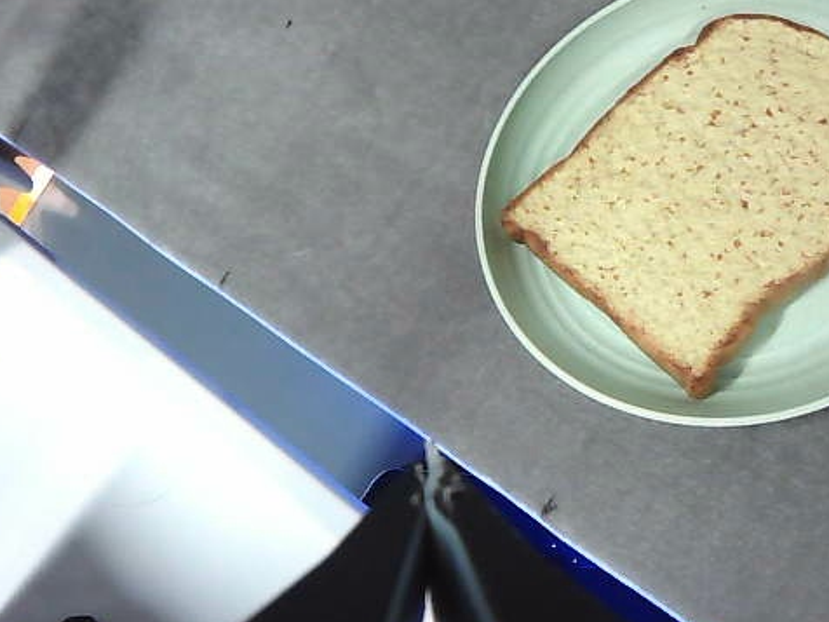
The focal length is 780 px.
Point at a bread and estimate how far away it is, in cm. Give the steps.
Location: (721, 185)
Opposite edges: (626, 91), (819, 273)
Apparent size = √((819 - 626)² + (273 - 91)²) = 265 px
True size ≈ 11.1 cm
Distance from the camera = focal length × true size / apparent size = 780 × 11.1 / 265 = 32.7 cm
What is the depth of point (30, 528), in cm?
43.9
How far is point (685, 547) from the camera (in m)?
0.309
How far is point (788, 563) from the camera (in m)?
0.293
